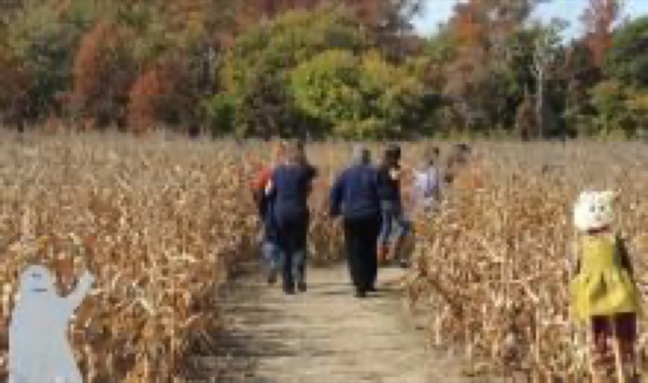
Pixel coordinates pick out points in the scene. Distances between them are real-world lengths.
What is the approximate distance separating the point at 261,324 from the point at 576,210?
4939 mm

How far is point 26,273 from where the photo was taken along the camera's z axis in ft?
16.7

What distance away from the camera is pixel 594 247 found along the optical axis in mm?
7688

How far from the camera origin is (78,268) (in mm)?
9141

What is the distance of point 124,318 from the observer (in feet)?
27.5

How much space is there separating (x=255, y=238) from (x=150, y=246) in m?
7.70

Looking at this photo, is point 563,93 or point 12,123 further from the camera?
point 563,93

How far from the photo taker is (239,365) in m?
10.2

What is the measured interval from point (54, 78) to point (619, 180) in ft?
116

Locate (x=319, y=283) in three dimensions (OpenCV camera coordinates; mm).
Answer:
(-58, 1117, 15797)

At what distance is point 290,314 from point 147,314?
15.2 feet

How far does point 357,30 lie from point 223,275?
3955cm

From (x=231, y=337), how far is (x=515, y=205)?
3.84m

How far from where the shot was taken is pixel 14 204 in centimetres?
1106

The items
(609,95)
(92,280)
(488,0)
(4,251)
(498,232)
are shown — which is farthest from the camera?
(488,0)

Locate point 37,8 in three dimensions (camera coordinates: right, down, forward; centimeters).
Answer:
(-1264, -807, 5731)

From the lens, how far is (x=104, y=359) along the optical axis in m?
8.07

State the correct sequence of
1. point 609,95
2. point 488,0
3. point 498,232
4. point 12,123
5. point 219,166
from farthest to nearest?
point 488,0
point 609,95
point 12,123
point 219,166
point 498,232

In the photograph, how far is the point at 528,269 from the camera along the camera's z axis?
373 inches

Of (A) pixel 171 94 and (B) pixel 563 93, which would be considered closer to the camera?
(A) pixel 171 94

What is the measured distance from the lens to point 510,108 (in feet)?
181

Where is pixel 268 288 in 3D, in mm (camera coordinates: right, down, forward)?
(-633, 1114, 14836)

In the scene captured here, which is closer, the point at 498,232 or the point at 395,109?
the point at 498,232
